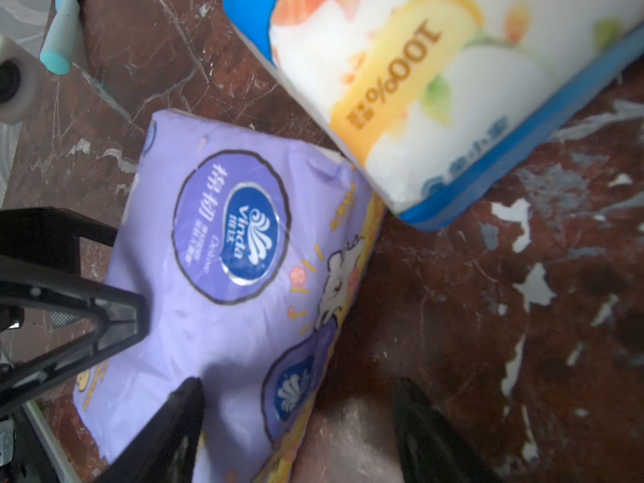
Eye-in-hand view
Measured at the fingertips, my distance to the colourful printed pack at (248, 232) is 50 millimetres.
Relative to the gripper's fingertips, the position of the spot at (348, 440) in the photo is lower.
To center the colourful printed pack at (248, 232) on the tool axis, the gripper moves 15 millimetres left and 45 millimetres up.
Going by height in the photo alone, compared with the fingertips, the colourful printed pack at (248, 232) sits higher.
